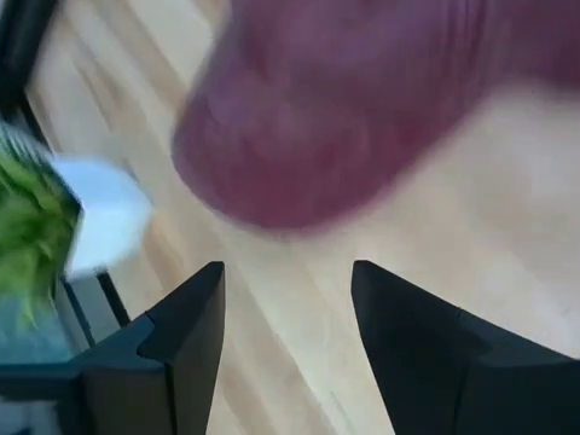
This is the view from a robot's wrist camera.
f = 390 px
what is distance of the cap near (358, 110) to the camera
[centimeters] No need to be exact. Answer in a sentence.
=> The cap near (358, 110) lies at roughly 21 centimeters from the camera.
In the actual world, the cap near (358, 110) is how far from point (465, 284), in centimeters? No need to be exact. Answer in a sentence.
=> The 3D distance between the cap near (358, 110) and point (465, 284) comes to 10 centimeters.
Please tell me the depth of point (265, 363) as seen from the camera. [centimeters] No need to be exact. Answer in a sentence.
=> In camera coordinates, point (265, 363) has a depth of 27 centimeters.
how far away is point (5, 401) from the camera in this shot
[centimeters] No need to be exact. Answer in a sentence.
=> The camera sees point (5, 401) at a depth of 3 centimeters.
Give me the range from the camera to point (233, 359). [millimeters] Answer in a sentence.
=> Relative to the camera, point (233, 359) sits at a depth of 283 millimeters.
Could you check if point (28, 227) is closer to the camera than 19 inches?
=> yes
